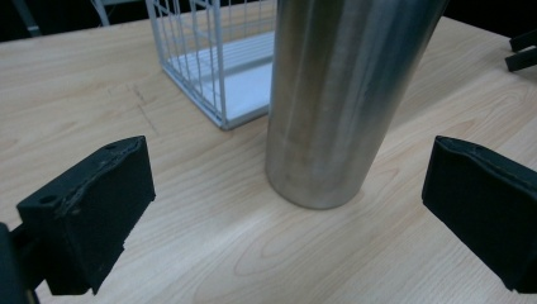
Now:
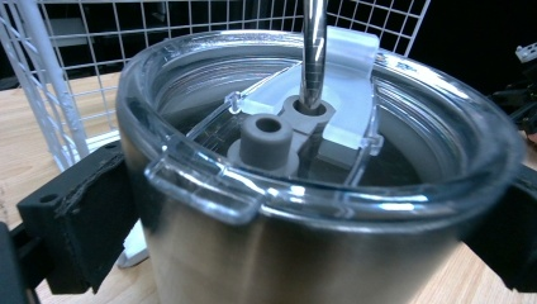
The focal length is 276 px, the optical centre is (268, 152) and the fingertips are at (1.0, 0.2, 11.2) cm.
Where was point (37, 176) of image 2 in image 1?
[154, 79]
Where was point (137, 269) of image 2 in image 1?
[232, 132]
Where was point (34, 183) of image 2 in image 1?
[153, 82]
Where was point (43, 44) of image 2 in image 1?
out of view
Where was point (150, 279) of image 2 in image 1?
[240, 138]
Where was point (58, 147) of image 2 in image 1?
[168, 58]
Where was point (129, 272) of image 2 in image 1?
[227, 133]
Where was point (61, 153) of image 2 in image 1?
[170, 64]
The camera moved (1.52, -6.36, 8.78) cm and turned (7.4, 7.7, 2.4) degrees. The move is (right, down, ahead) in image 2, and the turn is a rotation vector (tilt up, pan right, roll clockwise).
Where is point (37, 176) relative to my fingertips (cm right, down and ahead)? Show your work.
In image 1: (154, 79)
Lens distortion: small
Without the rotation = (154, 79) rotated by (-7.4, -7.7, -2.4) degrees = (109, 118)
Shift in x = 109 - 37 = 72 px
Pixels from centre = 109 - 268 = -159 px
Depth = (focal length * move right - pixels from centre * move ahead) / shift = (276 * 1.52 - (-159) * 8.78) / 72 = (419.52 - (-1396.02)) / 72 = 1815.54 / 72 = 25.2 cm
Right of the camera ~ -21.4 cm
Down from the camera ~ 2.3 cm
Offset = (right, down, depth) - fingertips = (-21.4, 2.3, 25.2) - (1.0, 0.2, 11.2) = (-22.4, 2.1, 14.0) cm
Between the fingers? no
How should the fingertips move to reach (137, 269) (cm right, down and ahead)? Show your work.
In image 1: (232, 132)
Lens distortion: small
Without the rotation = (232, 132) rotated by (-7.4, -7.7, -2.4) degrees = (193, 170)
Shift in y = 170 - 269 = -99 px
Pixels from centre = 170 - 152 = 18 px
Depth = (focal length * move down - pixels from centre * move ahead) / shift = (276 * (-6.36) - 18 * 8.78) / (-99) = (-1755.36 - 158.04) / (-99) = -1913.4 / (-99) = 19.3 cm
Right of the camera = (x - centre x) * depth / focal length = (137 - 268) * 19.3 / 276 = -9.2 cm
Down from the camera = (y - centre y) * depth / focal length = (269 - 152) * 19.3 / 276 = 8.2 cm
Offset = (right, down, depth) - fingertips = (-9.2, 8.2, 19.3) - (1.0, 0.2, 11.2) = (-10.2, 8.0, 8.1) cm
Between the fingers? no
